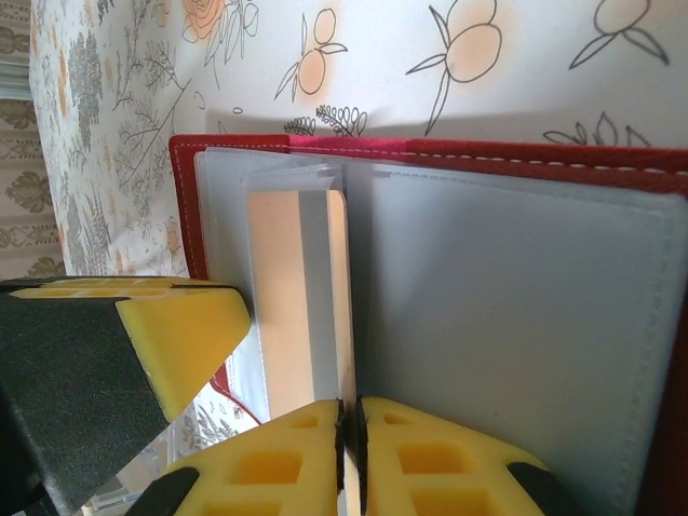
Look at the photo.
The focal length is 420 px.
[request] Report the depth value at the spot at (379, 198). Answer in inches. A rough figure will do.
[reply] about 3 in
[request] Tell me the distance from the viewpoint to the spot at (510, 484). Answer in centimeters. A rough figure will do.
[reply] about 6 cm
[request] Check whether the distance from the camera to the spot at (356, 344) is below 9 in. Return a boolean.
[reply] true
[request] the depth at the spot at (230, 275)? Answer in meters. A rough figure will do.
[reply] about 0.14 m
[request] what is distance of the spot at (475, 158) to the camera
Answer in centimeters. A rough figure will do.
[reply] about 7 cm
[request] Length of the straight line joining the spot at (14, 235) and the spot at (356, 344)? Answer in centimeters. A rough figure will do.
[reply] about 76 cm
